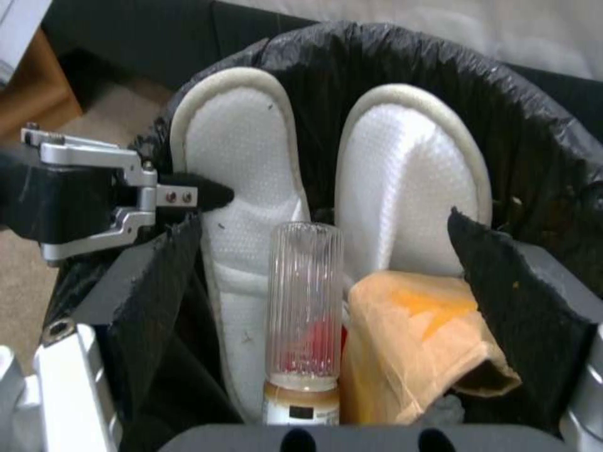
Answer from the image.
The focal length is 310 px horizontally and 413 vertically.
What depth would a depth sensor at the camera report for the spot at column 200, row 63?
Roughly 21.3 inches from the viewpoint.

